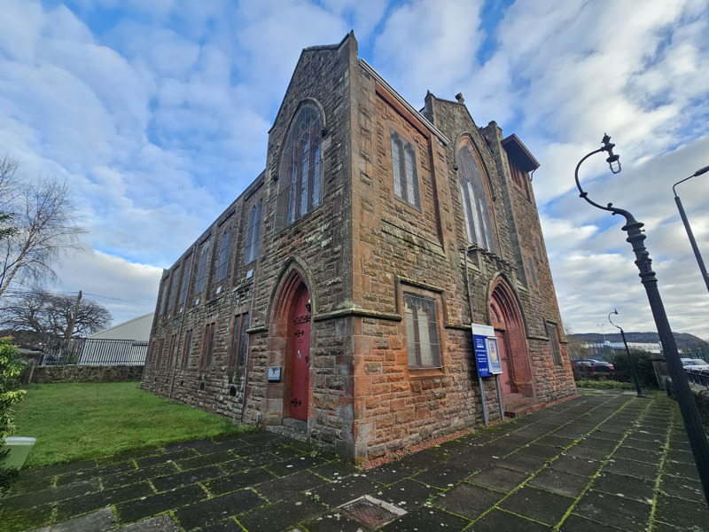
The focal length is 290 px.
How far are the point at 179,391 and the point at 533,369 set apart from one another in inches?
583

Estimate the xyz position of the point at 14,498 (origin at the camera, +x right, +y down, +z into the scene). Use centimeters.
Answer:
(-398, 272, 342)

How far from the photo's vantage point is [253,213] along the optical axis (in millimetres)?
12500

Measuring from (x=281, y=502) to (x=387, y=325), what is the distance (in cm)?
332

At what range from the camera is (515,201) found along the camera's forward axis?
14.1 meters

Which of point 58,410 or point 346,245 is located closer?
point 346,245

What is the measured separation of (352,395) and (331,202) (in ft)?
13.2

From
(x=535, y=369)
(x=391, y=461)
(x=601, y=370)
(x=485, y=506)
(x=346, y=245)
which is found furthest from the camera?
(x=601, y=370)

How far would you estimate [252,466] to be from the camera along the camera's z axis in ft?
14.8

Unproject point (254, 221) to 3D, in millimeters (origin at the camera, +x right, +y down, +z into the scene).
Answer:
(-4144, -1860, 12133)

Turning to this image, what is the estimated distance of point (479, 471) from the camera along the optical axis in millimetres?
4254

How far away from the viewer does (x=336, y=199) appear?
645 centimetres

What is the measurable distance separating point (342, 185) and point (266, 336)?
431 cm

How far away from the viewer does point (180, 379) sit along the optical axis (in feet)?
44.8

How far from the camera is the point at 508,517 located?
298 centimetres

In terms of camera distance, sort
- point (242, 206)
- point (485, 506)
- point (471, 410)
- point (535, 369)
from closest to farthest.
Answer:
point (485, 506) → point (471, 410) → point (535, 369) → point (242, 206)

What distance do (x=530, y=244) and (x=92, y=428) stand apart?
17.2m

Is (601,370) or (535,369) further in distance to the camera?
(601,370)

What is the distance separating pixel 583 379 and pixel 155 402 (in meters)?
24.8

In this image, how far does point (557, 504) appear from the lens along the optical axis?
325cm

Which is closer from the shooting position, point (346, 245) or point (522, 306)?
point (346, 245)

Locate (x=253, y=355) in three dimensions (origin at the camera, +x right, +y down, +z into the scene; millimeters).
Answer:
(-2750, 2460, 7980)

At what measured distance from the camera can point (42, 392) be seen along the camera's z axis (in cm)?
1270
